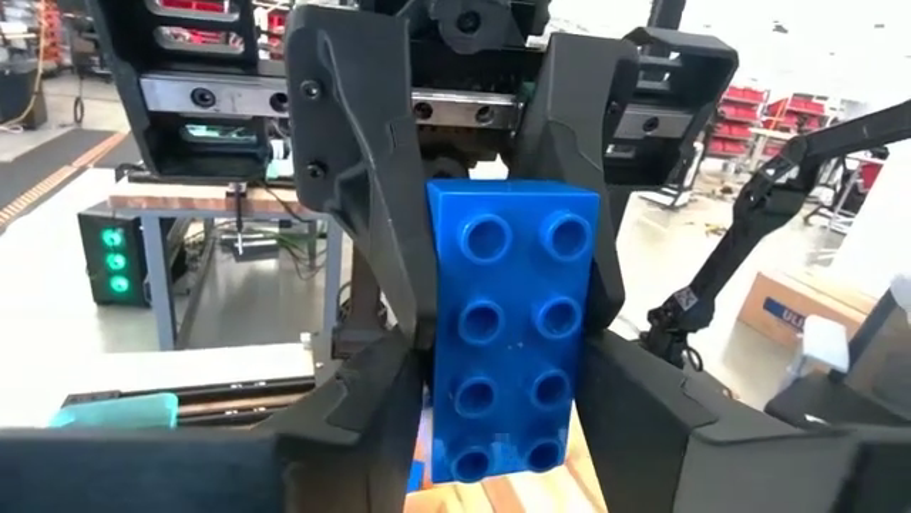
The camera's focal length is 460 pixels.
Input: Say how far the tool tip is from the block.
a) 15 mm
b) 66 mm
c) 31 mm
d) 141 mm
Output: a
